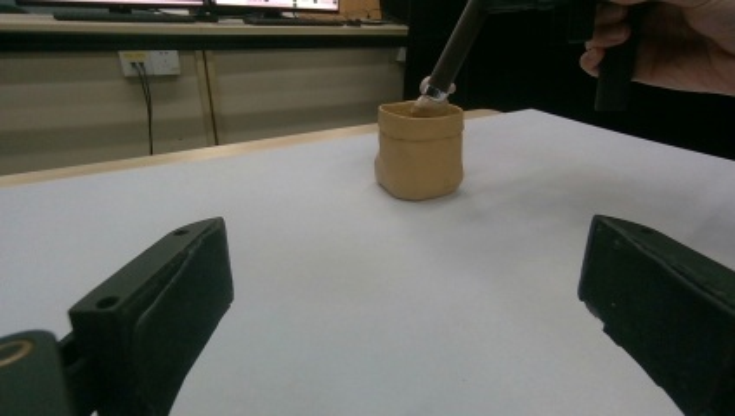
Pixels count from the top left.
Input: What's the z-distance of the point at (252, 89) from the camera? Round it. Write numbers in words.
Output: One hundred forty-six centimetres
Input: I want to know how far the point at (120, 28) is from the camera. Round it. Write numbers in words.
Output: One hundred thirteen centimetres
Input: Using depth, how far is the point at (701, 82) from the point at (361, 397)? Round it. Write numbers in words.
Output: Thirty-two centimetres
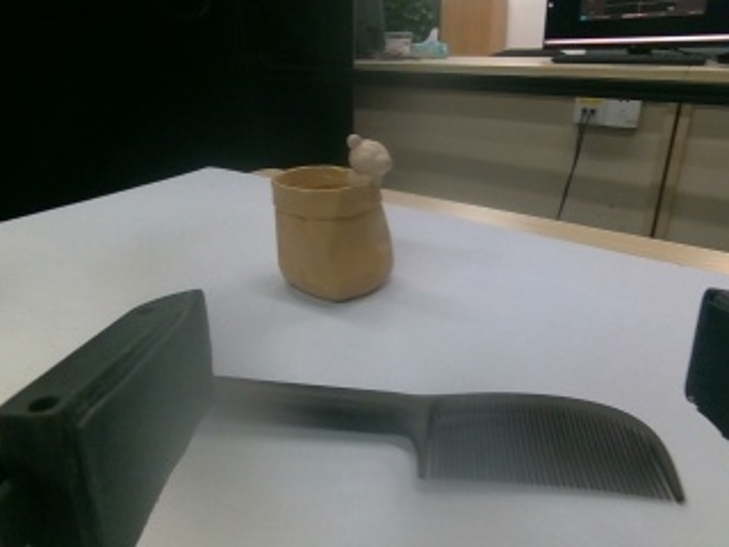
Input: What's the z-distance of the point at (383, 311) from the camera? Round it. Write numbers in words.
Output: Thirty-three centimetres
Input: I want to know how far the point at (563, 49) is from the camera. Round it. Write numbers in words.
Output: One hundred sixty-seven centimetres
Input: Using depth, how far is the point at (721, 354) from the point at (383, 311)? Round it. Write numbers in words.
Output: Twenty-six centimetres
